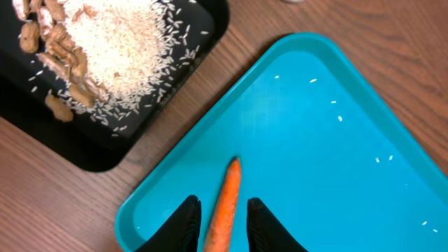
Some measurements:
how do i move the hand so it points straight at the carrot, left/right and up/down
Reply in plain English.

Just 4mm to the left and 130mm down.

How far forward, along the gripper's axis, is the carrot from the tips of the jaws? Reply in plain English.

Estimated 95mm.

